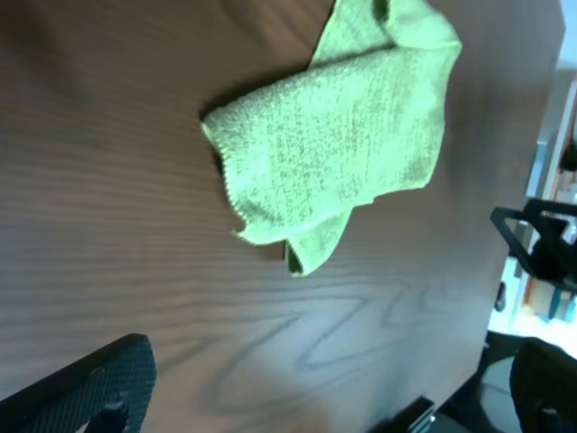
Operator: So how far away from us is the point at 172,391 in this picture?
Robot: 24.2 cm.
Operator: how far away is the point at 322,165 from the point at 385,347
Robot: 29.2 cm.
Operator: Which is closer to where the photo was taken from, the point at 385,347 or the point at 322,165?
Robot: The point at 322,165.
Operator: Where along the depth axis is the point at 138,141, counting from the camera?
Robot: 19.1 cm.
Operator: Which is closer: the point at 397,183, the point at 511,66?
Robot: The point at 397,183.
Operator: Please tell me the depth of the point at 433,366 as seen from the camera.
Robot: 62.8 cm.
